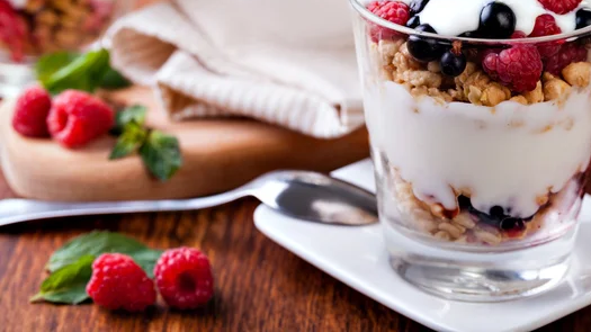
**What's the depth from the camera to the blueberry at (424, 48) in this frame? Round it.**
around 0.45 m

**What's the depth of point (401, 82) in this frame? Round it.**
around 0.46 m

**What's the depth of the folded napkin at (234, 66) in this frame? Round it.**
around 0.64 m

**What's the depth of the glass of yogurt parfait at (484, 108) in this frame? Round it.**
around 0.45 m

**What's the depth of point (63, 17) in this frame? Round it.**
around 0.66 m

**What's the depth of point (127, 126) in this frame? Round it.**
around 0.60 m

